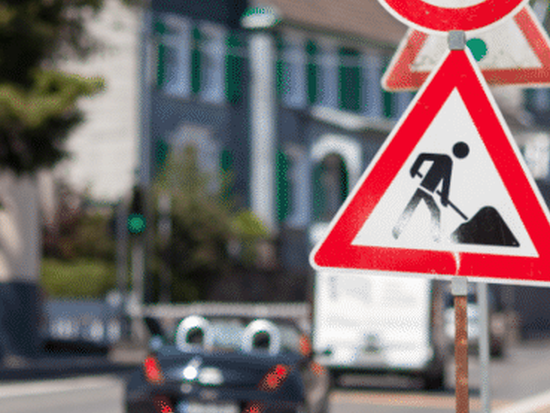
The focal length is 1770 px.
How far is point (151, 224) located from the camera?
4223cm

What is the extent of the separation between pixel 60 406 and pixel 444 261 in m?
17.5

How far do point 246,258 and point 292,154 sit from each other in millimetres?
7140

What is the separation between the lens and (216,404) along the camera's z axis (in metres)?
16.3

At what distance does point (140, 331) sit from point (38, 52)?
9092 mm

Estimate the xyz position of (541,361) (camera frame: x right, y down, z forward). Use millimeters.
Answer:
(6470, 3756, 42787)

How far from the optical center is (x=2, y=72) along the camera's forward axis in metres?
32.6

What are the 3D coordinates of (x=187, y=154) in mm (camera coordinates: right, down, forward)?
(-2174, -1285, 43923)

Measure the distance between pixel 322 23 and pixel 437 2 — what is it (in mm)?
49412

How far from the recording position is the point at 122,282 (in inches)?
1575

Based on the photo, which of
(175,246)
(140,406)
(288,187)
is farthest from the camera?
(288,187)

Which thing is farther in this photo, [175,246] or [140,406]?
[175,246]

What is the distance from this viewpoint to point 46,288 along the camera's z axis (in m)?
43.2

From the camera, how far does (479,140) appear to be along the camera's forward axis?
18.0ft

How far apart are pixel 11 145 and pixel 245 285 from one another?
1496 cm

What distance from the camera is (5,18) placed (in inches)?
1246

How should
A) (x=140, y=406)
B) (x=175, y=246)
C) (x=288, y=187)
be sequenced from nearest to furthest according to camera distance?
1. (x=140, y=406)
2. (x=175, y=246)
3. (x=288, y=187)

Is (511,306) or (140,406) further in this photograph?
(511,306)

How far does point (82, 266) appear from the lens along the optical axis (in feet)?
142

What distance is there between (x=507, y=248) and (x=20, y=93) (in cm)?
2691

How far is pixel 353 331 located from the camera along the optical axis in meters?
28.9

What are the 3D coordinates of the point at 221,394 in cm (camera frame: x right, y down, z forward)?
(-49, 173, 1626)

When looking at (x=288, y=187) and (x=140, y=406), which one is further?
(x=288, y=187)
